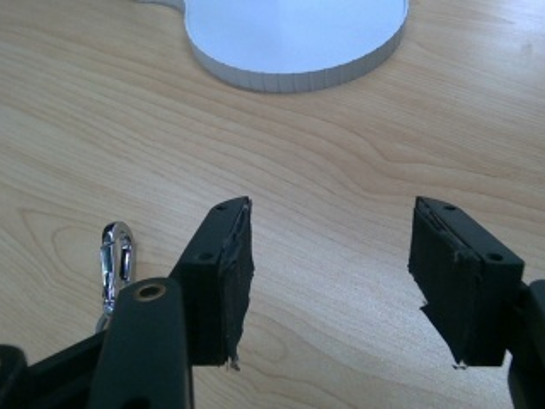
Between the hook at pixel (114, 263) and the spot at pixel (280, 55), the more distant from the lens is the spot at pixel (280, 55).
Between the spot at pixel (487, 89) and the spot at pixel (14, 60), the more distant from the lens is the spot at pixel (14, 60).
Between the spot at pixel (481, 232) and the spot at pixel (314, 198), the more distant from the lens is the spot at pixel (314, 198).
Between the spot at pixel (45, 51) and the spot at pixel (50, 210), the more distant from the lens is the spot at pixel (45, 51).
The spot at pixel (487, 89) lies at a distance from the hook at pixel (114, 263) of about 23.9 cm.
